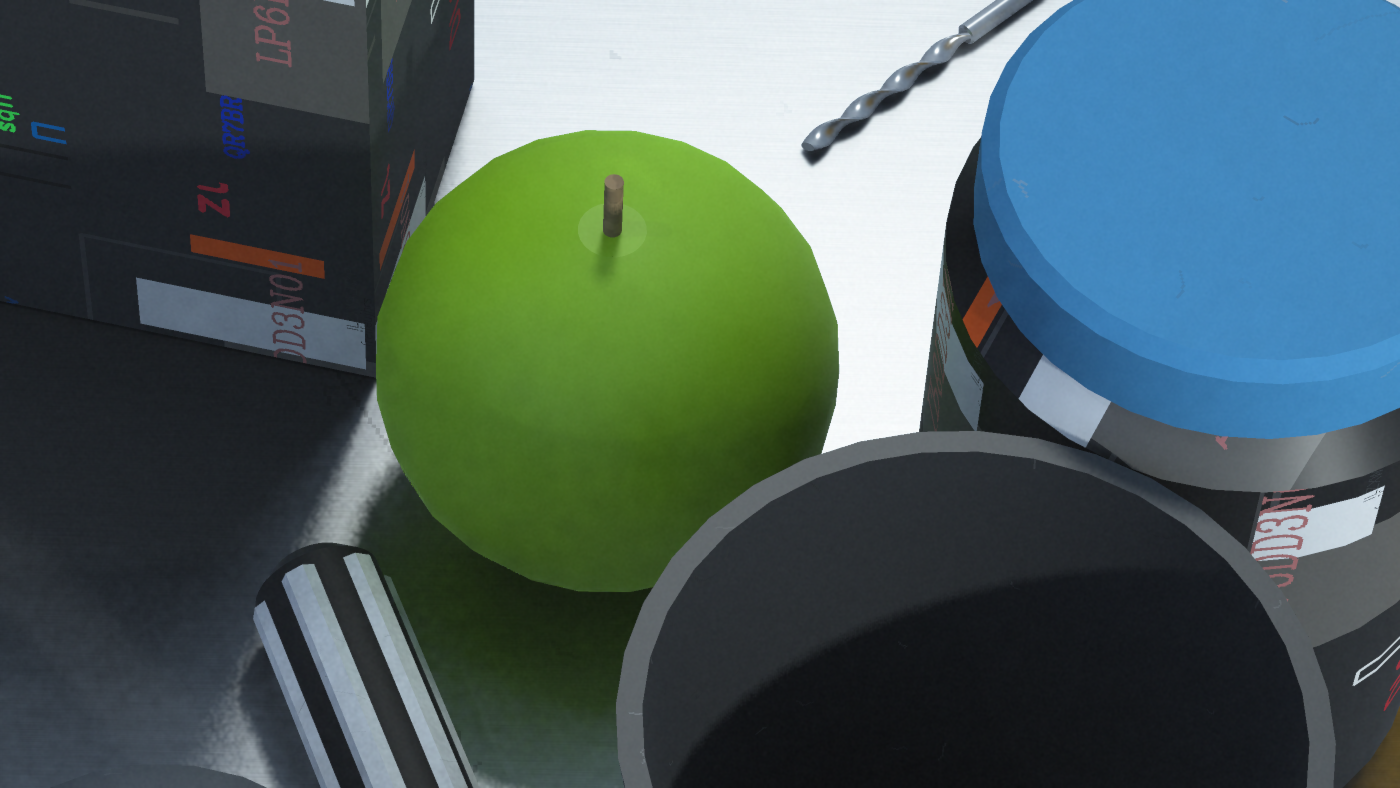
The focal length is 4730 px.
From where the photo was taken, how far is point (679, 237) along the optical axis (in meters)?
0.620

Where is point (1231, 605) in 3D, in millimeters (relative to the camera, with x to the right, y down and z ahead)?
(62, 25, 553)

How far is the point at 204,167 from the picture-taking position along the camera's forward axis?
0.644 meters

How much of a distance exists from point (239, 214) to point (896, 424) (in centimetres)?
9.9

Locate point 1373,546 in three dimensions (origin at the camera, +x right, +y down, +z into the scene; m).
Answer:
(0.083, 0.019, 0.580)

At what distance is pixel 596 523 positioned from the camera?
62.0cm

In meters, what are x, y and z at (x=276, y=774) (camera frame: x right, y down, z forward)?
(-0.057, 0.051, 0.636)

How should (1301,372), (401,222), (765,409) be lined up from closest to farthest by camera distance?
1. (1301,372)
2. (765,409)
3. (401,222)

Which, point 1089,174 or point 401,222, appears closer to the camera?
point 1089,174

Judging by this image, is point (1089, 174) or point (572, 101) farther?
point (572, 101)

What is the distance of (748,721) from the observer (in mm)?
578

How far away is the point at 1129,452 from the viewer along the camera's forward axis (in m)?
0.563

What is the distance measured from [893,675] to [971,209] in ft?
0.193

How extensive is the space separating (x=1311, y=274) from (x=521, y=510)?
0.119m

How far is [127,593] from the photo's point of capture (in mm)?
653

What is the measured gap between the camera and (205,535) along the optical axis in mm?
659

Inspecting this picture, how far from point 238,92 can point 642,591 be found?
90 millimetres

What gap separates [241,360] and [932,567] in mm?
142

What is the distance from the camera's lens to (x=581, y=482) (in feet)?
2.020

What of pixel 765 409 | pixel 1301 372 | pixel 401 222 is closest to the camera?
pixel 1301 372

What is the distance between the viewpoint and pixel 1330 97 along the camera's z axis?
57.2cm

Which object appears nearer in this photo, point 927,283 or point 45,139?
point 45,139

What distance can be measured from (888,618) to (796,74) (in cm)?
15.3
